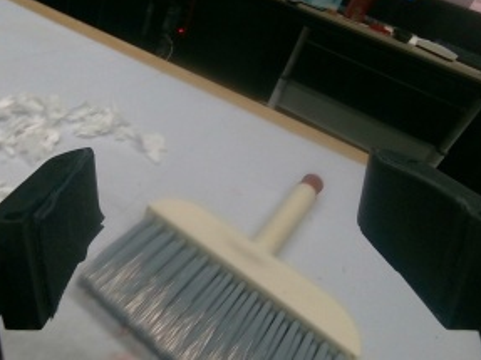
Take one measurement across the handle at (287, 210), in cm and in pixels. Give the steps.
Actual size: about 2.4 cm
Endpoints: (280, 204), (301, 221)
Size in the image = sqrt((301 - 280)^2 + (221 - 204)^2) = 27 px
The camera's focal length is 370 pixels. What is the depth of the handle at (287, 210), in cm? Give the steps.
Distance from the camera = focal length * actual size / size in the image = 370 * 2.4 / 27 = 32.9 cm
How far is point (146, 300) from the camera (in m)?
0.220
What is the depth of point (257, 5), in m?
1.145
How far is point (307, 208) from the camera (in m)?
0.349
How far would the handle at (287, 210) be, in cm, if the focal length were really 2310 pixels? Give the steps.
Distance from the camera = focal length * actual size / size in the image = 2310 * 2.4 / 27 = 205.3 cm
